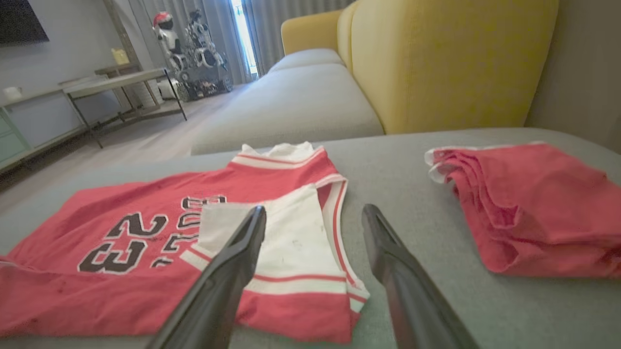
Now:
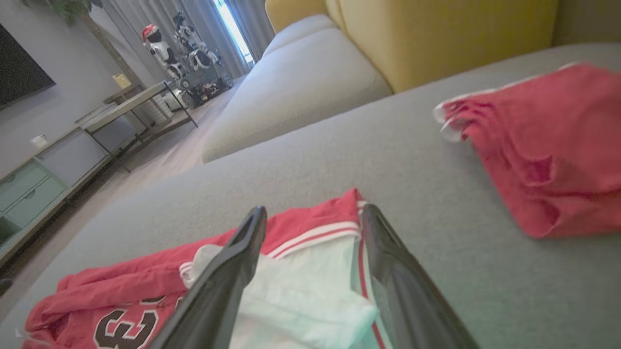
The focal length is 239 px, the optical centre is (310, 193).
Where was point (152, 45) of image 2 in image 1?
[161, 32]
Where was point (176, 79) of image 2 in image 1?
[177, 69]
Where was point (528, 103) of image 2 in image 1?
[504, 162]
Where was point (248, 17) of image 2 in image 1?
[262, 32]
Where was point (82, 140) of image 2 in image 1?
[60, 103]
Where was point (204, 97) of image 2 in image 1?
[201, 94]
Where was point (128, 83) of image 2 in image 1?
[126, 60]
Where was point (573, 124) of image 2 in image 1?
[535, 186]
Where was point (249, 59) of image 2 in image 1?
[254, 70]
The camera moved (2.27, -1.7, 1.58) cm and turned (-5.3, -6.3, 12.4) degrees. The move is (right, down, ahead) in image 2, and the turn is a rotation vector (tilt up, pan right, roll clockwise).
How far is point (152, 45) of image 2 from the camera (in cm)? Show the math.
Same point in image 1: (161, 32)
Lens distortion: small
Corrected for the turn = (161, 32) rotated by (5.3, 6.3, -12.4) degrees = (155, 44)
Parallax in x = 155 - 152 = 3 px, too small to triangulate
Estimated depth ≈ 299.4 cm
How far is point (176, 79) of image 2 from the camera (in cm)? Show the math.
Same point in image 1: (177, 69)
Lens distortion: small
Corrected for the turn = (177, 69) rotated by (5.3, 6.3, -12.4) degrees = (179, 77)
Parallax in x = 179 - 176 = 3 px, too small to triangulate
Estimated depth ≈ 314.6 cm
